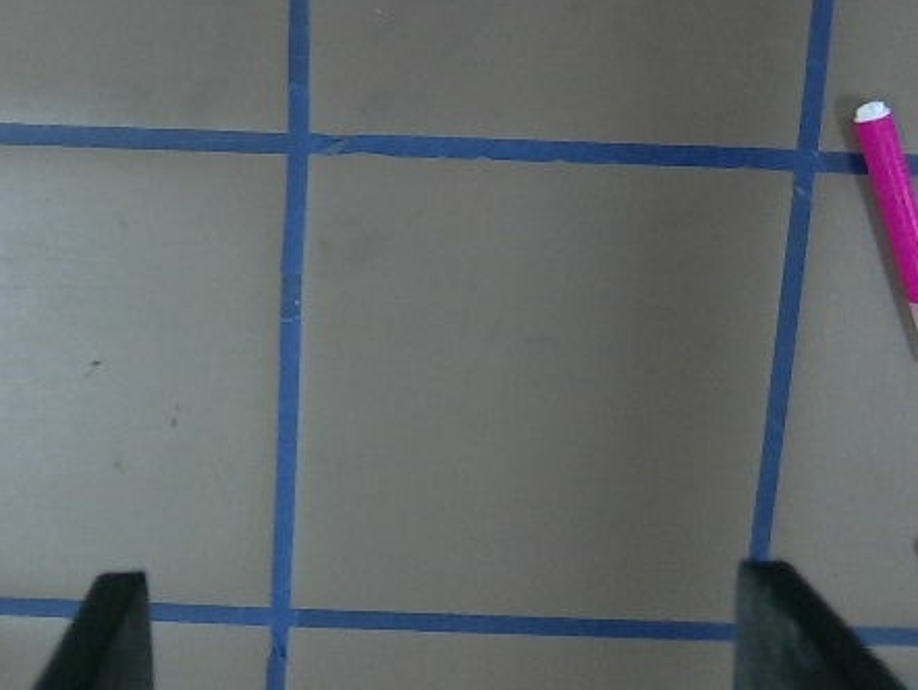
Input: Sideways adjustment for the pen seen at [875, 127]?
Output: right by 0.217m
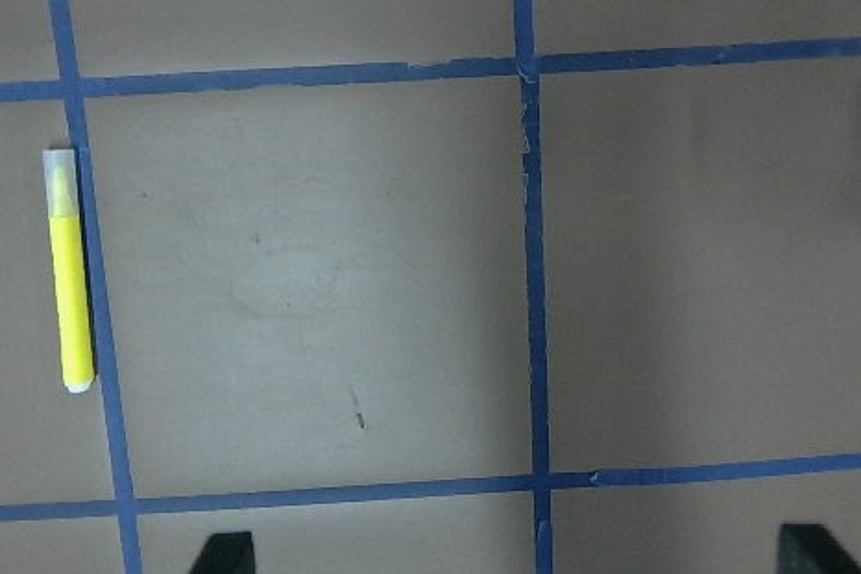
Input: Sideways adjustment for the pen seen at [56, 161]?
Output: left by 0.219m
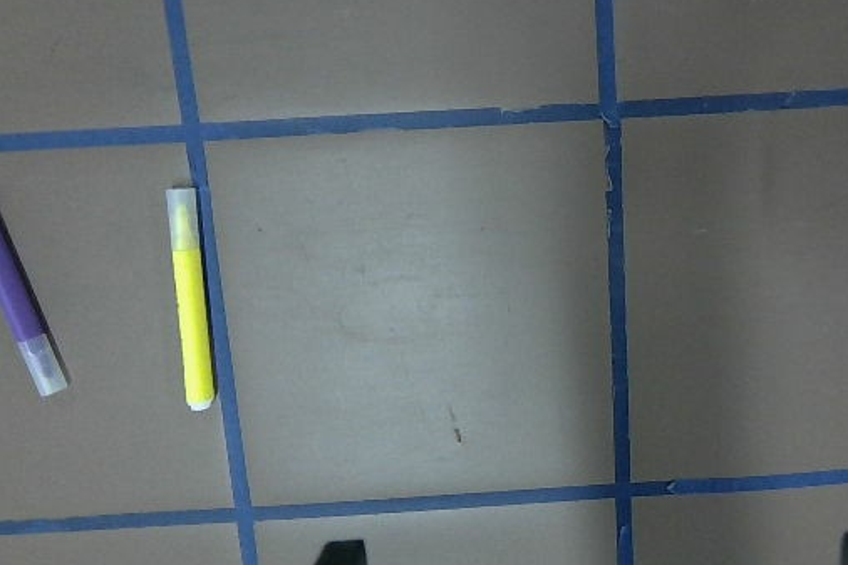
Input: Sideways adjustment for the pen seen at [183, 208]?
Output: left by 0.220m
